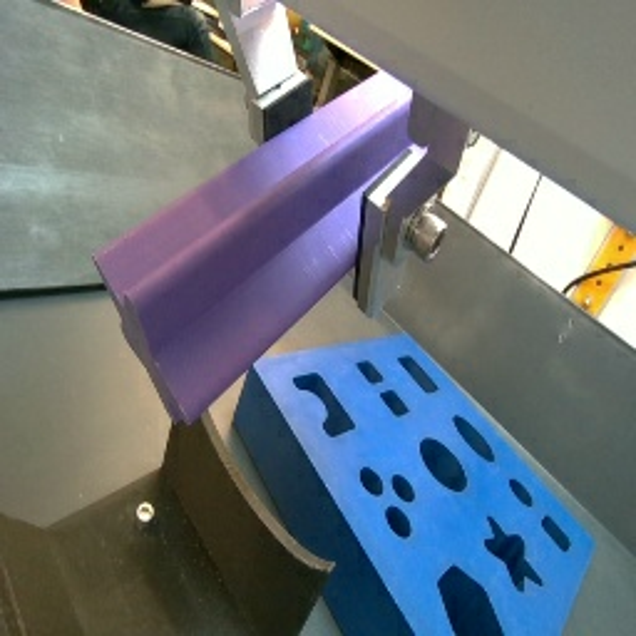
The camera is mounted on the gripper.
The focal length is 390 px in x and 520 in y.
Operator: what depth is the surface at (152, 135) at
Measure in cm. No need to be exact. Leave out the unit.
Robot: 42
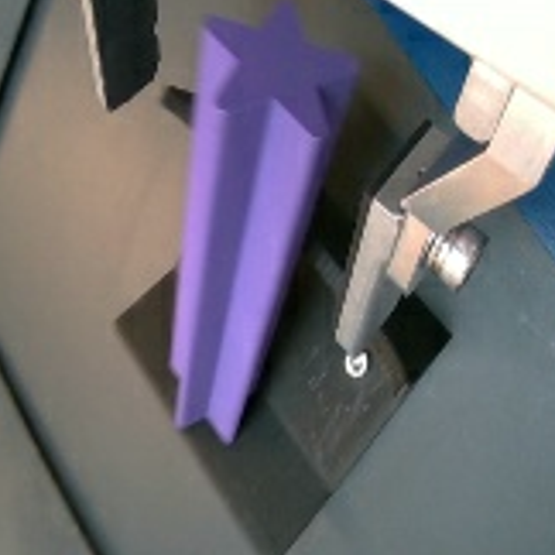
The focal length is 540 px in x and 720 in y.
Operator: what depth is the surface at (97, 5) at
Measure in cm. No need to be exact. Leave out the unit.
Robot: 13
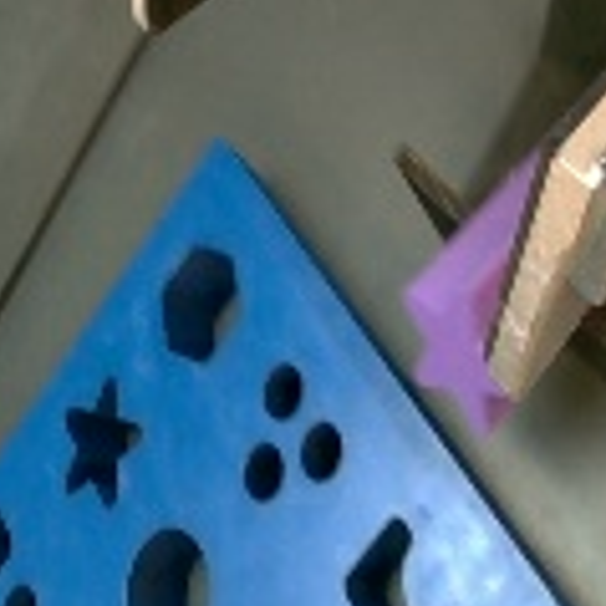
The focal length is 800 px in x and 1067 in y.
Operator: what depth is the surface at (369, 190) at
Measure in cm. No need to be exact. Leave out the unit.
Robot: 39
